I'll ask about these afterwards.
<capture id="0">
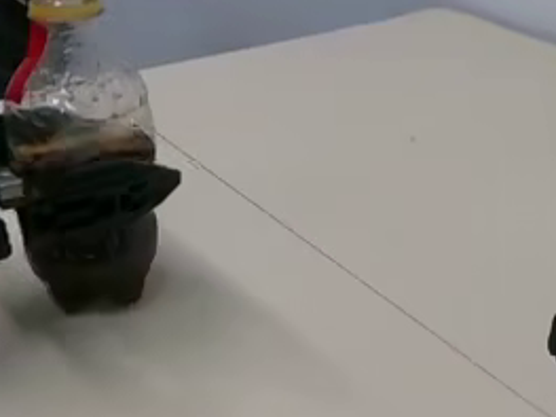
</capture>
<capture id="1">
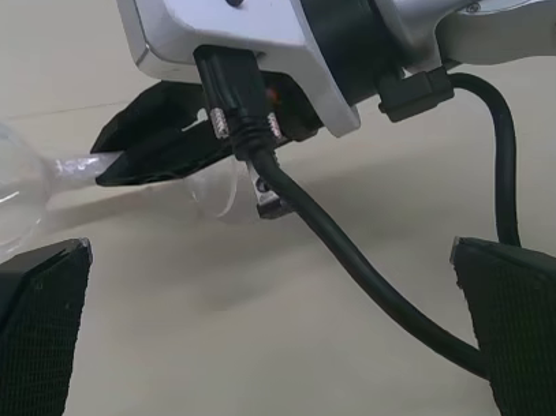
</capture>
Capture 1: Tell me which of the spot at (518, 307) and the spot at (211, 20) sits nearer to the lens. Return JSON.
{"answer": "spot at (518, 307)"}

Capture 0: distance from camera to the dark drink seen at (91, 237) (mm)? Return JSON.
{"answer_mm": 387}

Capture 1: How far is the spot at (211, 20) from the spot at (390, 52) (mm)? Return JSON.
{"answer_mm": 81}

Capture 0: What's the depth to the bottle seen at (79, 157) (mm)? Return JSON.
{"answer_mm": 368}

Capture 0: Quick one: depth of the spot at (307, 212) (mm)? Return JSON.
{"answer_mm": 515}

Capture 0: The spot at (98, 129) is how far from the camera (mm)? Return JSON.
{"answer_mm": 370}

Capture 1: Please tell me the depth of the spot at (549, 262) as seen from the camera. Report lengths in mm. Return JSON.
{"answer_mm": 84}

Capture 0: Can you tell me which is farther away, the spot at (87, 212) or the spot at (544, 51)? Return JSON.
{"answer": "spot at (544, 51)"}

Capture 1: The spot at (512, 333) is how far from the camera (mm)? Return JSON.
{"answer_mm": 87}

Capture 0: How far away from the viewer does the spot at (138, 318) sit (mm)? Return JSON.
{"answer_mm": 407}

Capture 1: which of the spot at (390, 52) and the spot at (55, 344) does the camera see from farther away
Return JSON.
{"answer": "spot at (390, 52)"}

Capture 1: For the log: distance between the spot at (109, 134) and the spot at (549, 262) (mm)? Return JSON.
{"answer_mm": 208}

